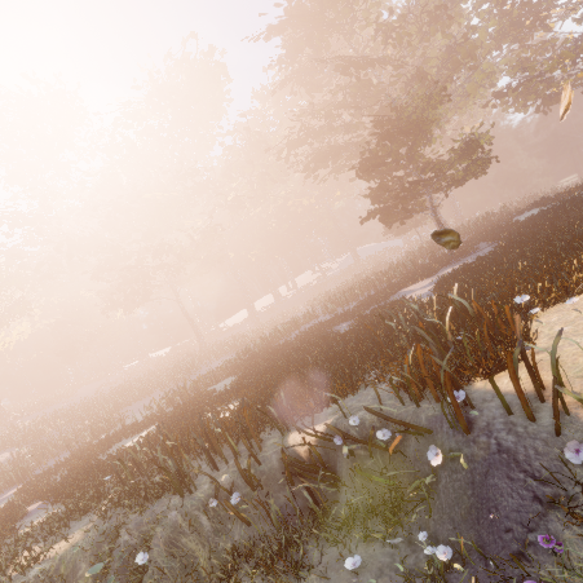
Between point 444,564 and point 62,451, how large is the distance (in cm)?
3383

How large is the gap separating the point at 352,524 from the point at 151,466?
25.3 ft

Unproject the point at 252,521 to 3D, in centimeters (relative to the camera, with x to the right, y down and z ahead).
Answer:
(-77, 447, 752)

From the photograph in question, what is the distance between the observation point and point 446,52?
3193cm

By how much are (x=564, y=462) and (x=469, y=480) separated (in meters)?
1.08

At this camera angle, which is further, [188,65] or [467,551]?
[188,65]

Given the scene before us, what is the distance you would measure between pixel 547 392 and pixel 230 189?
50.4 m

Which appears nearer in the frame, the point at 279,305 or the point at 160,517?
the point at 160,517

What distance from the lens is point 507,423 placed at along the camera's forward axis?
5.55 meters

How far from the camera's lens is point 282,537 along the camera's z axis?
6624mm

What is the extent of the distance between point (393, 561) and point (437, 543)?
0.63 meters

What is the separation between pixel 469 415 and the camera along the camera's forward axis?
19.9 ft

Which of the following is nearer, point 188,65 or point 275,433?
point 275,433

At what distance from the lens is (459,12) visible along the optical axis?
3616cm

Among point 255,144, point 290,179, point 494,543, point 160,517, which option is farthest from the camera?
point 290,179

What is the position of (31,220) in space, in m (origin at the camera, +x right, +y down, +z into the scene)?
(-30.00, -8.05, 45.48)

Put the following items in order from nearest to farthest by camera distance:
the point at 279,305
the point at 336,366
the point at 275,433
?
the point at 275,433 → the point at 336,366 → the point at 279,305

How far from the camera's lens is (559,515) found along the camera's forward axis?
13.8 ft

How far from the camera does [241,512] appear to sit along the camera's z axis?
7.66 m

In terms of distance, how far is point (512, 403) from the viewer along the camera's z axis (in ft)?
19.6

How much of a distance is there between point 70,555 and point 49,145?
182ft

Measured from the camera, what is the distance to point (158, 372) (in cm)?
4296

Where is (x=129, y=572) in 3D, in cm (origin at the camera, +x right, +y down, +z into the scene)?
(-292, 507, 667)
